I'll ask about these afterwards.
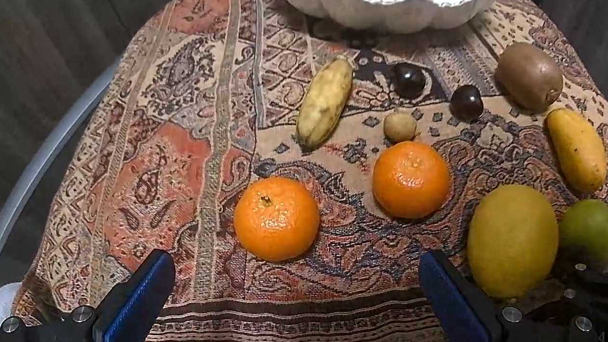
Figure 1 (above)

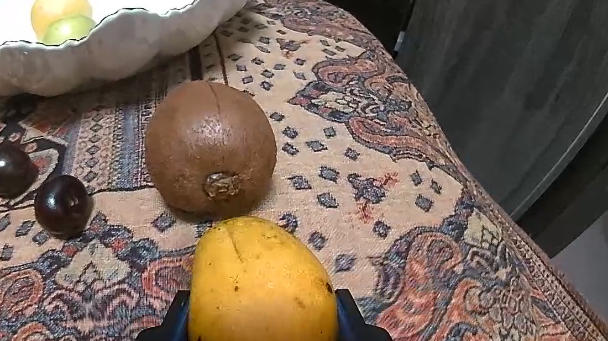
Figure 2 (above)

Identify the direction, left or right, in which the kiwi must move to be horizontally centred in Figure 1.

left

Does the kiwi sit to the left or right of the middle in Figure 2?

left

